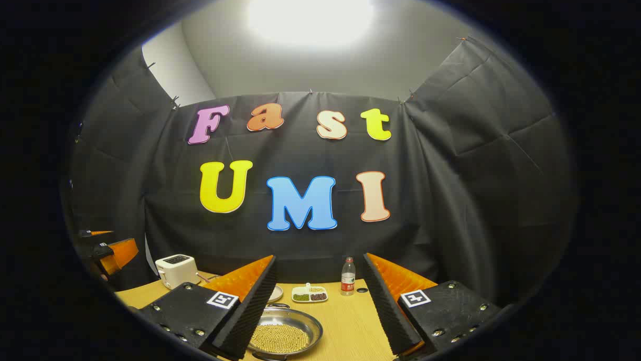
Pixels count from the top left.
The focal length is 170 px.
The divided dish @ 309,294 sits 23.2 in from the camera.
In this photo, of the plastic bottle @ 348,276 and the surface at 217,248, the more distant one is the surface at 217,248.
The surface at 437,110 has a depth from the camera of 31.4 in.
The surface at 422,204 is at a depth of 32.9 in.
